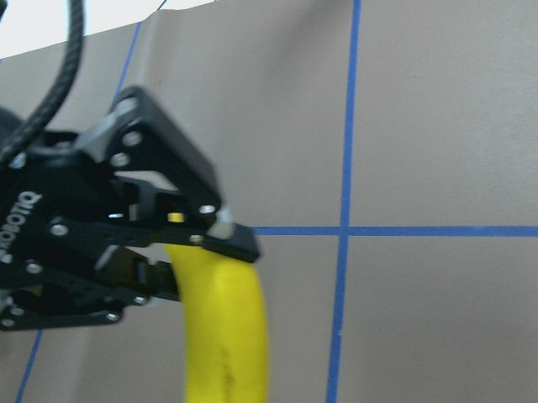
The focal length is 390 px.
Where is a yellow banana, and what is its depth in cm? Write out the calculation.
Location: (219, 285)
Edge pixels: (186, 327), (265, 318)
Apparent size = √((265 - 186)² + (327 - 318)²) = 80 px
Physical size ≈ 4.7 cm
Distance = focal length × physical size / apparent size = 390 × 4.7 / 80 = 22.9 cm
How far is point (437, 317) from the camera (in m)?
0.35
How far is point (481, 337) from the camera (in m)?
0.33
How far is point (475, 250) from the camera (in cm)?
35.6
